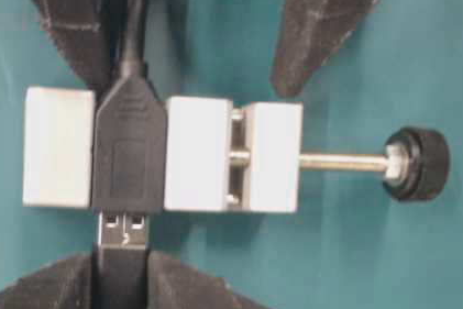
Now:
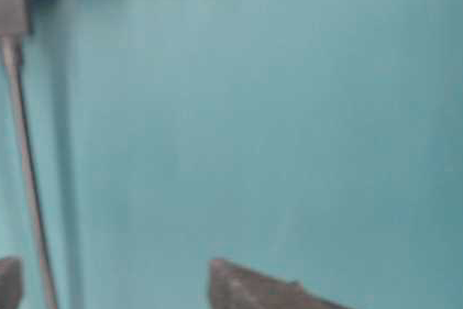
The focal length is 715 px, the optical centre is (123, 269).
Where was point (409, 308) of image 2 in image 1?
out of view
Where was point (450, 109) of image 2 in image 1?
out of view
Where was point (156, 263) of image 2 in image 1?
out of view
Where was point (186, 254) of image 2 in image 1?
out of view
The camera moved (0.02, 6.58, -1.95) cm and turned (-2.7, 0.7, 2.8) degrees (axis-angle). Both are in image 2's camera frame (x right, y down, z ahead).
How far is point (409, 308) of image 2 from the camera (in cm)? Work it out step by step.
In image 1: out of view, so can't triangulate
Depth by eye ≈ 23.0 cm
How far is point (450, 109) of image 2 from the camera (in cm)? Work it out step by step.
In image 1: out of view, so can't triangulate
Depth by eye ≈ 22.4 cm
